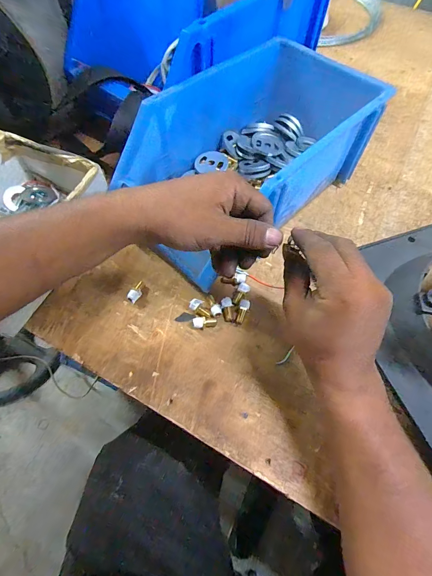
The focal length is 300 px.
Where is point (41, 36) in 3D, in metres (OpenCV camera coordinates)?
(-0.229, -0.331, 0.397)

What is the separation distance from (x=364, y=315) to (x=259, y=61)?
1.351ft

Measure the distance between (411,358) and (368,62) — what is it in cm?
67.5

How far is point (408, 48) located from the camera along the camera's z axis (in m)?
0.73

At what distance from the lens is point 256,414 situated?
308 millimetres

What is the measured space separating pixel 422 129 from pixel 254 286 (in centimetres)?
47.6

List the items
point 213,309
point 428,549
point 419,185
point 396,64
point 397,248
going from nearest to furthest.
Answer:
1. point 428,549
2. point 213,309
3. point 397,248
4. point 419,185
5. point 396,64

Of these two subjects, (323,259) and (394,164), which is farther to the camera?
(394,164)

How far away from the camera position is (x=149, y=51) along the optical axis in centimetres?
51.2

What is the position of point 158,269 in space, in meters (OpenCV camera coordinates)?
(-0.074, -0.024, 0.391)

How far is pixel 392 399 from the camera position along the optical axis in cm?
30.7

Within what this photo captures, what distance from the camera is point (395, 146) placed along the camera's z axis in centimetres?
53.1

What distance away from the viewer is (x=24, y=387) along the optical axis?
3.597ft

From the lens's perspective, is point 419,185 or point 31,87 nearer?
point 31,87

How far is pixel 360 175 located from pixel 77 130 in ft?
1.54

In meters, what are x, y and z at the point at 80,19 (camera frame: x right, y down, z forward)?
(-0.185, -0.367, 0.411)

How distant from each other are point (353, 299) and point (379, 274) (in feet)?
0.70

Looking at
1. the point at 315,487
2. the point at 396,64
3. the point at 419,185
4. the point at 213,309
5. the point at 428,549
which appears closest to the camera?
the point at 428,549

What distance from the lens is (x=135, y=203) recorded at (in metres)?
0.22

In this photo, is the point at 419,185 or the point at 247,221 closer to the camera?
the point at 247,221

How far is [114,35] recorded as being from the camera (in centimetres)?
45.8

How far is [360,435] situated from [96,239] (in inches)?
9.83

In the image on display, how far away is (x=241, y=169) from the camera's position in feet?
1.55
